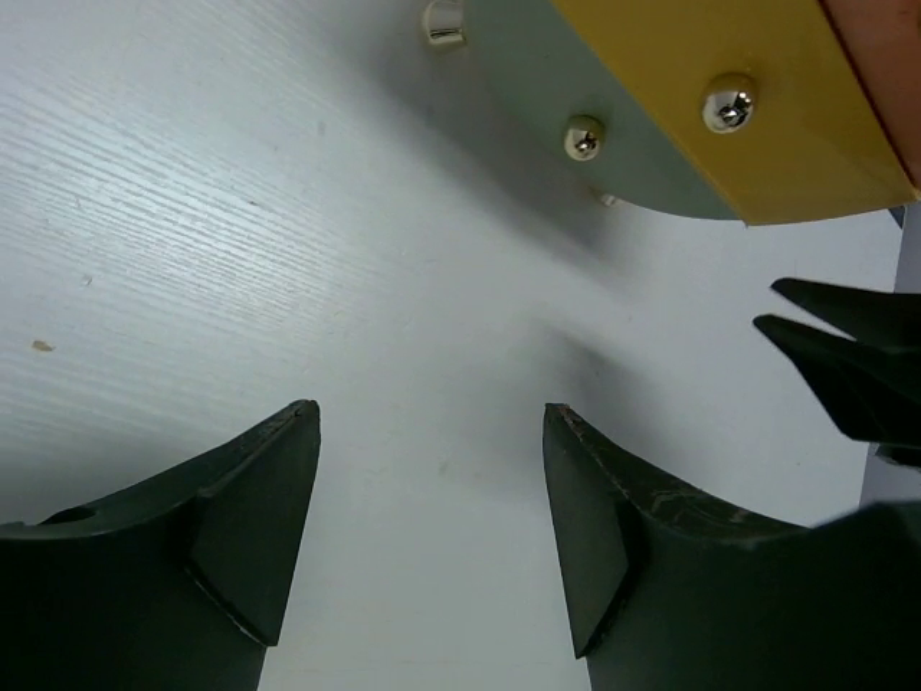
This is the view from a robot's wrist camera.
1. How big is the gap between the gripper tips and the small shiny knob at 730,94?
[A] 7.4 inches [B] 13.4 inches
[A]
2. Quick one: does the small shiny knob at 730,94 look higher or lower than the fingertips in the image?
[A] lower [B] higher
[B]
